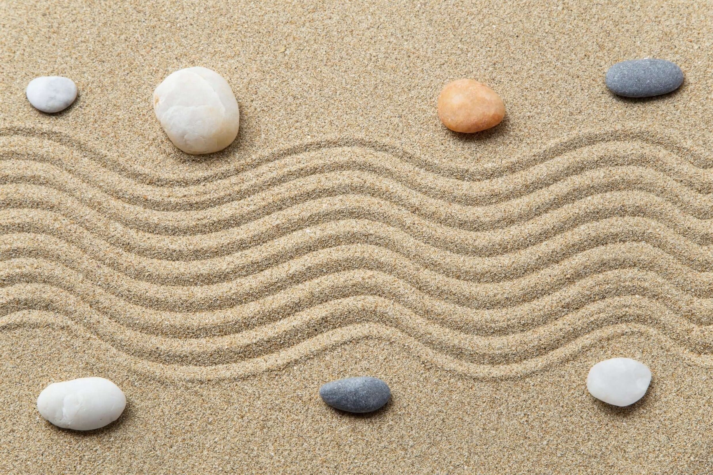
Check: the orange pebble at 470,106 nearer than 42 centimeters to camera?
=> Yes
Check: the dark gray stone at 644,78 nearer than 10 centimeters to camera?
=> No
Check: the round white stone at 197,110 nearer than 50 centimeters to camera?
=> Yes
Check: the white oval stone at 81,403 nearer than 50 centimeters to camera?
=> Yes
Check: the point at 498,30 nearer than 72 centimeters to camera?
=> Yes
Check: the point at 42,141 nearer than 60 centimeters to camera?
=> Yes
the depth at the point at 568,211? Tell me briefly.
=> Depth: 29.8 centimeters.
Work out how far the point at 294,335 is from the camera's viewpoint. Tell me briefly.
=> Estimated at 29.0 centimeters.
